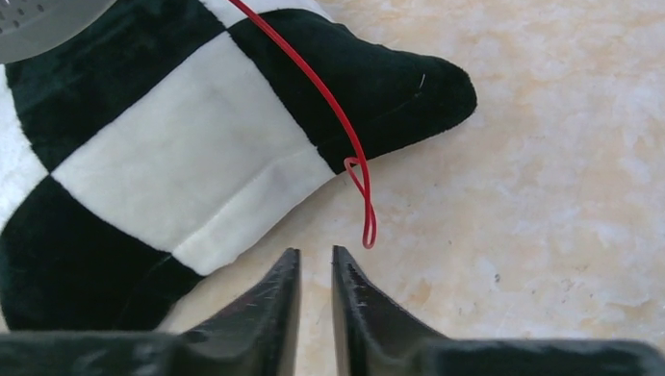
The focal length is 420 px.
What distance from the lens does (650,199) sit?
303 millimetres

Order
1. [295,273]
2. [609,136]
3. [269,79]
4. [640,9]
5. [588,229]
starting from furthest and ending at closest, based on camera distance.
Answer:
[640,9], [609,136], [588,229], [269,79], [295,273]

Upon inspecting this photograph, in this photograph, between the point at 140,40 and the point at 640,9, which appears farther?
the point at 640,9

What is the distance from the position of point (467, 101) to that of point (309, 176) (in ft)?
0.452

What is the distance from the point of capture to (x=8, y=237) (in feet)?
0.952

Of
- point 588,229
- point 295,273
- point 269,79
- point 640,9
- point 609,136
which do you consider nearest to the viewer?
point 295,273

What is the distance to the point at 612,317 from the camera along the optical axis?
0.898 ft

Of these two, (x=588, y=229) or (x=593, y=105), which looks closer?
(x=588, y=229)

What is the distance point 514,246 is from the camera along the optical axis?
316 millimetres

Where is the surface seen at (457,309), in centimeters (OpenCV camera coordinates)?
(9.3, 9.0, 30.7)

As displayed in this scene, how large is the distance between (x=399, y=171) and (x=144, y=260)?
0.228m

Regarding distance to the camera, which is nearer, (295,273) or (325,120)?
(295,273)

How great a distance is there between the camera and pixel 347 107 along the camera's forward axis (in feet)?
0.980

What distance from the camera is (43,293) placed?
0.985ft

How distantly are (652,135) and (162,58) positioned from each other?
0.373 metres

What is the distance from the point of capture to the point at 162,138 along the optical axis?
0.283 metres

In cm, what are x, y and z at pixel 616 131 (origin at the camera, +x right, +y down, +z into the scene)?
(22.8, -4.6, 33.5)

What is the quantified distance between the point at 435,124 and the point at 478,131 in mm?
71

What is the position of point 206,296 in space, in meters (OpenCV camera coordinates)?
(-0.117, 0.101, 0.380)

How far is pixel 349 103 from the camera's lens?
29.8 cm

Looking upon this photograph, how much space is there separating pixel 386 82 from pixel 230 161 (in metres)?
0.125

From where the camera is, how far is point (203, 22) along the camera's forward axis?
29.2 cm

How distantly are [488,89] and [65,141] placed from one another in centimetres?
35.4
